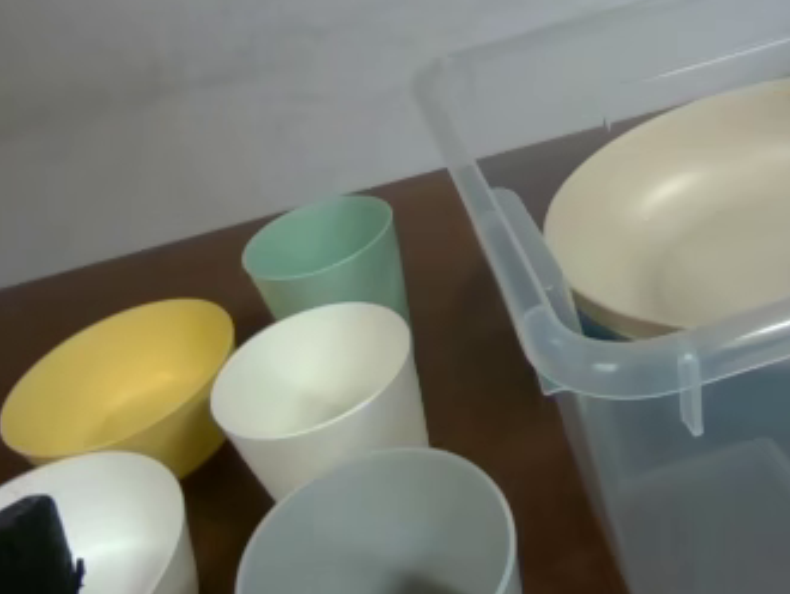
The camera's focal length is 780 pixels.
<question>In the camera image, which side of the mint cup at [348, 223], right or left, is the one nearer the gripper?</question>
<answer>right</answer>
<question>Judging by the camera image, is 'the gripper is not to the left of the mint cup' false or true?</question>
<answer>true</answer>
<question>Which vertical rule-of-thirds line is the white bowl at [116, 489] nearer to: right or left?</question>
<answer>left</answer>
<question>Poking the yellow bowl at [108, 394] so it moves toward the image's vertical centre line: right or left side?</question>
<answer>left</answer>
